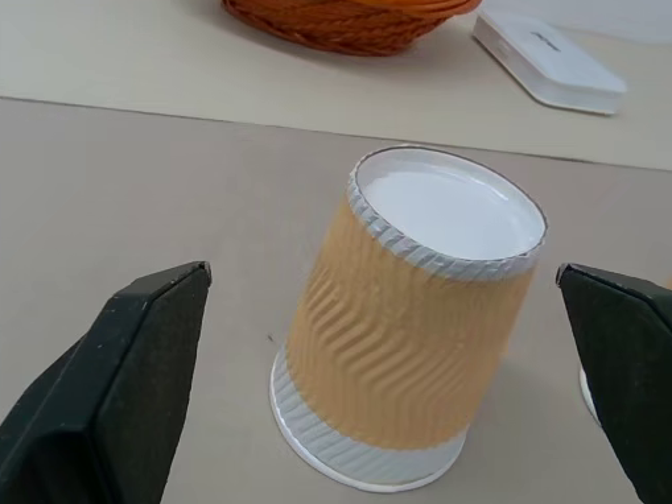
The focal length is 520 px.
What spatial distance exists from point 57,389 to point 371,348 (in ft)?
0.31

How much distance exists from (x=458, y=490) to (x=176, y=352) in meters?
0.13

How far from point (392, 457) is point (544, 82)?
403 mm

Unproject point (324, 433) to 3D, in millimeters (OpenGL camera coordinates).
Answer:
(-4, -59, -168)

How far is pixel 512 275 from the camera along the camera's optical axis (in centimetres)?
13.5

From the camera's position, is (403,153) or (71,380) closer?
(71,380)

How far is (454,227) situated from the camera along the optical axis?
0.448 ft

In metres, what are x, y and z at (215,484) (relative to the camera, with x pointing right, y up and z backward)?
(-0.037, -0.072, -0.161)

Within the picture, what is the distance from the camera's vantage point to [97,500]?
2.48 inches

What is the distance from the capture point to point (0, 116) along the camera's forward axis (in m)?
0.30

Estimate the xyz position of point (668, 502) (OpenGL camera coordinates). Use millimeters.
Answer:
(46, -34, -71)

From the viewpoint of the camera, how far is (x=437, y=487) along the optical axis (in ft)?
0.56

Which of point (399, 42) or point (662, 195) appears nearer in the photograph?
point (662, 195)

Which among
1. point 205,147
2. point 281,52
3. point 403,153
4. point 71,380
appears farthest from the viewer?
point 281,52

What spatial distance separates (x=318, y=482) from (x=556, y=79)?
0.42m

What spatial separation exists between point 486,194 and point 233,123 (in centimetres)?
22.9

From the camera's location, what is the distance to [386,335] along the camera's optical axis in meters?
0.14

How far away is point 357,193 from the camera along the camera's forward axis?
0.450 feet

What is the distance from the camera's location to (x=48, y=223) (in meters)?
0.24

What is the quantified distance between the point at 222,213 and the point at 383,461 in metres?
0.15

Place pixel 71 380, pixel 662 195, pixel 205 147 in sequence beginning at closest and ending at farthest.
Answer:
1. pixel 71 380
2. pixel 205 147
3. pixel 662 195

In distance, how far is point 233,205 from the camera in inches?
10.71

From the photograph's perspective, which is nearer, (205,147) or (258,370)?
(258,370)
